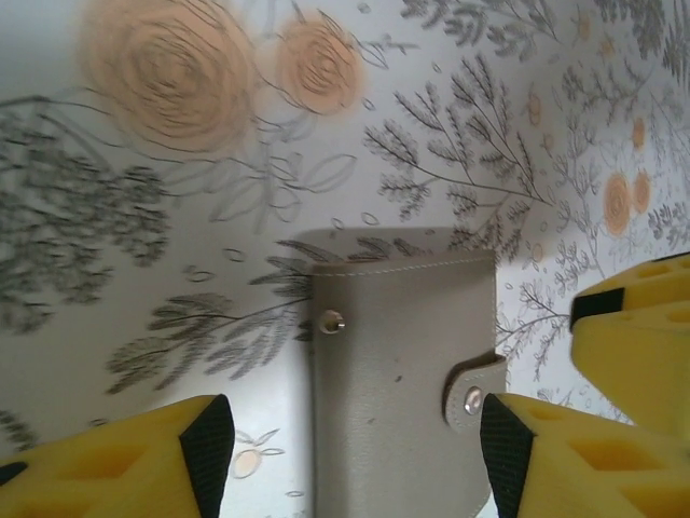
1. right or left: gripper position relative to the card holder at (405, 362) in the photo?
left
2. In this photo, is the gripper on the right or the left side of the metal snap stud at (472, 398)?
left
